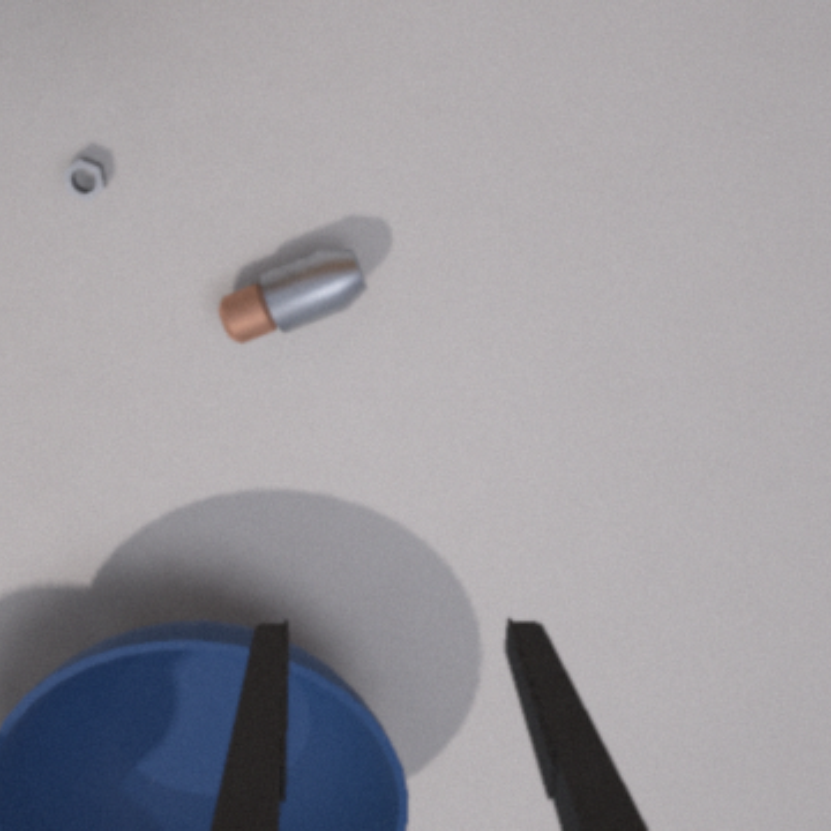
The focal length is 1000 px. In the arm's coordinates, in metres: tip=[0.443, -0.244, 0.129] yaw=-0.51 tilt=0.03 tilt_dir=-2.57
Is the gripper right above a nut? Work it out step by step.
Nut: at (77, 188)
Spot straight below the gripper: (353, 238)
Error right in the image ≈ -0.072 m
Error up in the image ≈ 0.016 m
Image right, in the arm's axes = (cos(yaw), sin(yaw)) = (cos(-0.51), sin(-0.51)) = (0.873, -0.488)
Image up, in the arm's axes = (-sin(yaw), cos(yaw)) = (0.488, 0.873)
Move = error right × image right + error up × image up = -0.072 × (0.873, -0.488) + 0.016 × (0.488, 0.873) = (-0.055, 0.049) m
Goal = tip + move = (0.443, -0.244) + (-0.055, 0.049) = (0.388, -0.195) m
Distance to move = √((-0.055)² + 0.049²) = 0.074 m
Lined up (within 0.02 m)? 0.074 ≥ 0.02, so no
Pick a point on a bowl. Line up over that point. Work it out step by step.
Bowl: at (176, 735)
Spot straight below the gripper: (353, 238)
Error right in the image ≈ -0.059 m
Error up in the image ≈ -0.171 m
Image right, in the arm's axes = (cos(yaw), sin(yaw)) = (cos(-0.51), sin(-0.51)) = (0.873, -0.488)
Image up, in the arm's axes = (-sin(yaw), cos(yaw)) = (0.488, 0.873)
Move = error right × image right + error up × image up = -0.059 × (0.873, -0.488) + (-0.171) × (0.488, 0.873) = (-0.135, -0.120) m
Goal = tip + move = (0.443, -0.244) + (-0.135, -0.120) = (0.308, -0.364) m
Distance to move = √((-0.135)² + (-0.120)²) = 0.181 m
Lined up before moving (within 0.02 m)? 0.181 ≥ 0.02, so no
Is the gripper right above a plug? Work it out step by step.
Plug: at (294, 296)
Spot straight below the gripper: (353, 238)
Error right in the image ≈ -0.016 m
Error up in the image ≈ -0.010 m
Image right, in the arm's axes = (cos(yaw), sin(yaw)) = (cos(-0.51), sin(-0.51)) = (0.873, -0.488)
Image up, in the arm's axes = (-sin(yaw), cos(yaw)) = (0.488, 0.873)
Move = error right × image right + error up × image up = -0.016 × (0.873, -0.488) + (-0.010) × (0.488, 0.873) = (-0.019, -0.001) m
Goal = tip + move = (0.443, -0.244) + (-0.019, -0.001) = (0.424, -0.245) m
Distance to move = √((-0.019)² + (-0.001)²) = 0.019 m
Lined up (within 0.02 m)? 0.019 < 0.02, so yes
